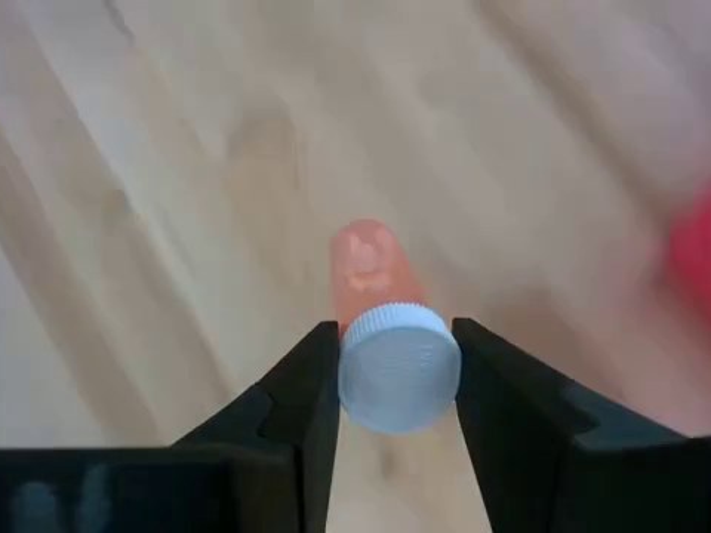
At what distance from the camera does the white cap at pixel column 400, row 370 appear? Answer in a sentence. The estimated depth of the white cap at pixel column 400, row 370 from the camera is 94mm.
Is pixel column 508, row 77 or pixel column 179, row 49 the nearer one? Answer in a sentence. Comparing pixel column 508, row 77 and pixel column 179, row 49, the smaller distance from the camera belongs to pixel column 508, row 77.
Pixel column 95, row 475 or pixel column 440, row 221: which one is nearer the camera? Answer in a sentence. Of pixel column 95, row 475 and pixel column 440, row 221, nearest the camera position is pixel column 95, row 475.
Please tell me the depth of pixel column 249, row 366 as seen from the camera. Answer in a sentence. The depth of pixel column 249, row 366 is 211mm.
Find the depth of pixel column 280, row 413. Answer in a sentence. Measured from the camera, pixel column 280, row 413 is 65mm away.
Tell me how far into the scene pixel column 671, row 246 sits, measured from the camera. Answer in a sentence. Relative to the camera, pixel column 671, row 246 sits at a depth of 168mm.
